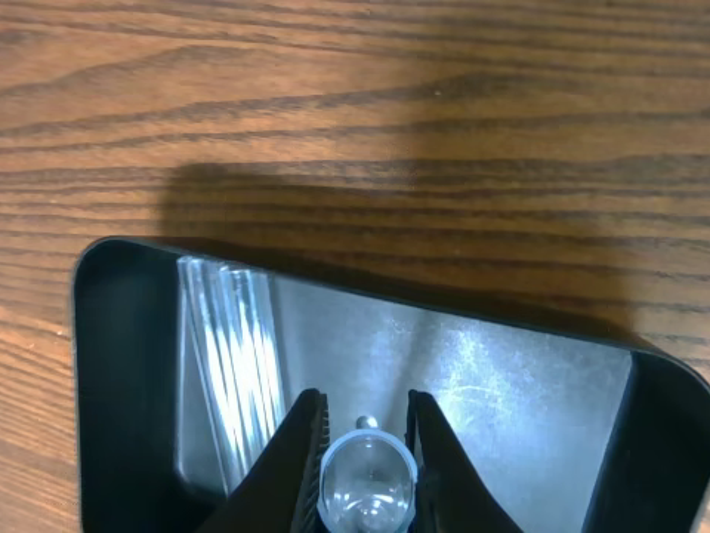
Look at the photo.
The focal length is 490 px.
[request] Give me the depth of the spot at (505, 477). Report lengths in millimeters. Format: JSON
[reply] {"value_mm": 171}
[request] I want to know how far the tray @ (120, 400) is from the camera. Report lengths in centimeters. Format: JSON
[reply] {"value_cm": 17.8}
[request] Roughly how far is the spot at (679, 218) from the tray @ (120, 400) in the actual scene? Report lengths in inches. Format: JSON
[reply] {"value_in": 7.7}
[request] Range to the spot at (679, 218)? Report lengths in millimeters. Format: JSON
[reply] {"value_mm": 140}
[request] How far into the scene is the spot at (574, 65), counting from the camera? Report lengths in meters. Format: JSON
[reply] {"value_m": 0.141}
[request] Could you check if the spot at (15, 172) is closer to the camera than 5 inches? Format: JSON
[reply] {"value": false}
